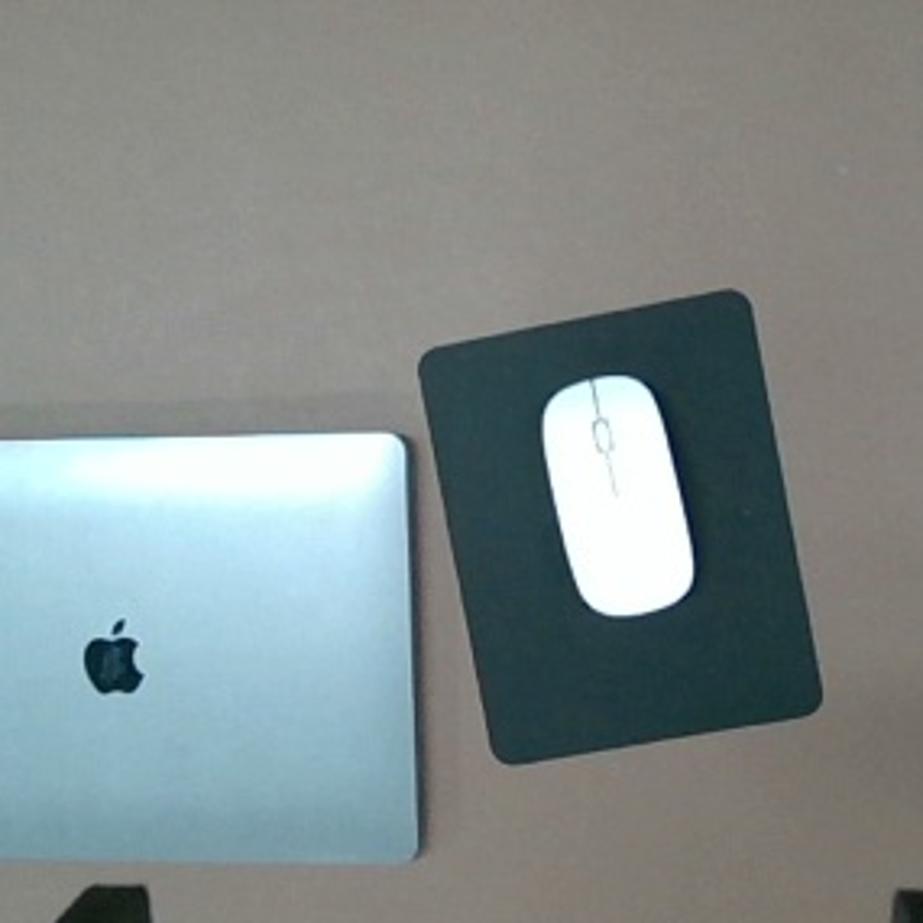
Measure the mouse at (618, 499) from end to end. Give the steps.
True size: about 11.4 cm
Edge pixels: (590, 381), (645, 614)
Size in the image = sqrt((645 - 590)^2 + (614 - 381)^2) = 239 px
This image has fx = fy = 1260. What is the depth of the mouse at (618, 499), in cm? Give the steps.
Depth = focal length * true size / size in the image = 1260 * 11.4 / 239 = 60.1 cm
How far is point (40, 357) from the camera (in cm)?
63.0
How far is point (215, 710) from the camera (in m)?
0.625
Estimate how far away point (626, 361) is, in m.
0.608
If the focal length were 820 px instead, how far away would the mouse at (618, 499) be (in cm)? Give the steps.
Depth = focal length * true size / size in the image = 820 * 11.4 / 239 = 39.1 cm
